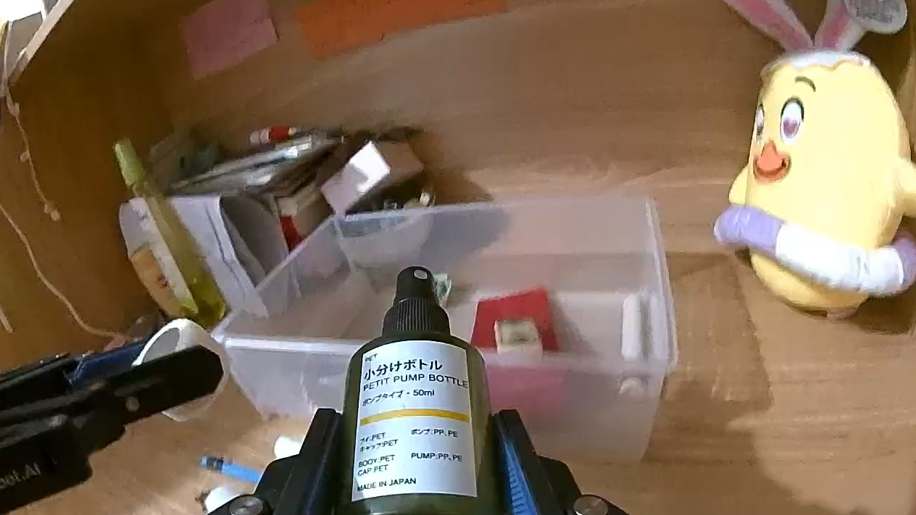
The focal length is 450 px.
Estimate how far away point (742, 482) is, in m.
0.165
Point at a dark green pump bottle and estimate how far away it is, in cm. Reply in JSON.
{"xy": [419, 477], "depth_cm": 9.0}
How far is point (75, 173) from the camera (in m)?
0.406
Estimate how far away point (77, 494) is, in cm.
28.2
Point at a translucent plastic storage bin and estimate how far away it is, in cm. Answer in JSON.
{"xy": [588, 399], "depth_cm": 18.2}
